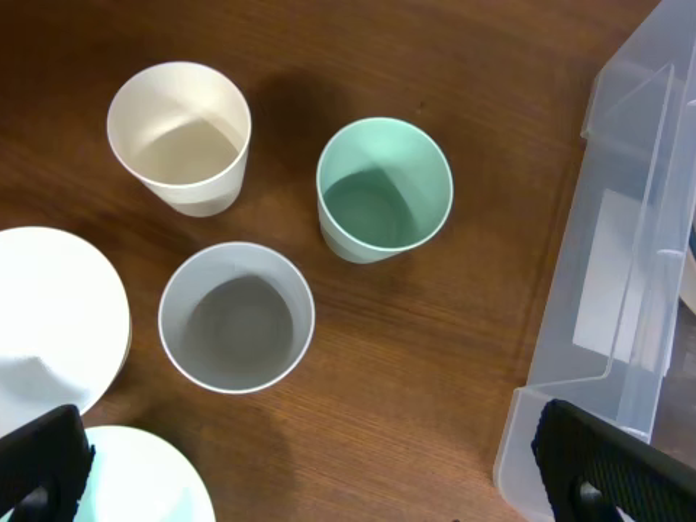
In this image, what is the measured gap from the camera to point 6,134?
32.7cm

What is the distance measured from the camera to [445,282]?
0.35 meters

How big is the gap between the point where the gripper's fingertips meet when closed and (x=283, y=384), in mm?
228

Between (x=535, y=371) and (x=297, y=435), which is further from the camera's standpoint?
(x=535, y=371)

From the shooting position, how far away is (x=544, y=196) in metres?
0.37

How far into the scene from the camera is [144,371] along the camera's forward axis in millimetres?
304

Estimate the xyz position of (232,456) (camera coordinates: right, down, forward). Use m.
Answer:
(-0.075, 0.126, 0.300)

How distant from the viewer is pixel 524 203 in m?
0.37

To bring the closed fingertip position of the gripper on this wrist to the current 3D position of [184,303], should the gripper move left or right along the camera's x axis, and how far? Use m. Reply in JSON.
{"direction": "left", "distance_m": 0.087}

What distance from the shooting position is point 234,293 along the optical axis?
310 millimetres

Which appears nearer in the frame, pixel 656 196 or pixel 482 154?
pixel 656 196

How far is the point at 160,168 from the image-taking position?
30.7 cm

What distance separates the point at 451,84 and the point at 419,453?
11.07 inches

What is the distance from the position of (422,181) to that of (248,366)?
16.3 cm

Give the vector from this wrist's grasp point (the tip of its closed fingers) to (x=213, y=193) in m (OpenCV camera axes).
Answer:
(-0.072, -0.074, 0.180)

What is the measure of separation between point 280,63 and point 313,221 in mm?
134

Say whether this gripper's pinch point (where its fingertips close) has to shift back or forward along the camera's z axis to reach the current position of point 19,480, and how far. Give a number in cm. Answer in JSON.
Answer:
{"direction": "back", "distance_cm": 2.4}

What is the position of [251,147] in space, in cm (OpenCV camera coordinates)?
(-7.3, -8.5, 35.0)

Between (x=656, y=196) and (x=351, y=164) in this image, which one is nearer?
(x=656, y=196)

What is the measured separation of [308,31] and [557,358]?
312 mm

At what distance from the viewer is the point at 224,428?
303mm

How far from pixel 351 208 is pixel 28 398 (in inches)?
9.71

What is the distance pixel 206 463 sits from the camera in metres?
0.30

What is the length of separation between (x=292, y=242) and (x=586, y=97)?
273mm

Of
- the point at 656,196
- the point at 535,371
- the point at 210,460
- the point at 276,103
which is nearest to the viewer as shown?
the point at 656,196

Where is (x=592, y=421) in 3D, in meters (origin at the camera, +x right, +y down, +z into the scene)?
(0.042, 0.028, 0.083)

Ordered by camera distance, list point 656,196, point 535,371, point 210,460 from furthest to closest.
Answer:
point 535,371
point 210,460
point 656,196
